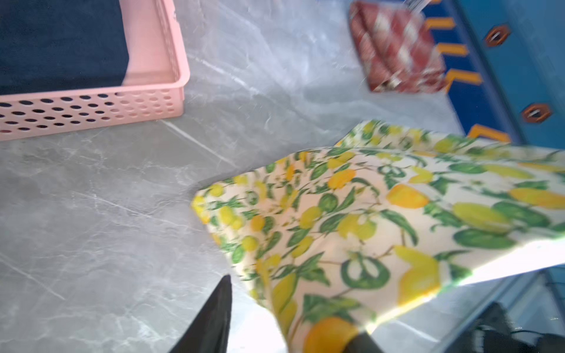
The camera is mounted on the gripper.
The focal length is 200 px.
Reply with right or left: which side of the cloth at 63,48 is the pink perforated basket at 148,97 on in the image? -> Right
Is it true that advancing the gripper 9 cm would make its fingertips overshoot the pink perforated basket at 148,97? -> No
In the camera frame, which vertical direction should the end effector take to move away from the cloth at 63,48: up or down? -> Down
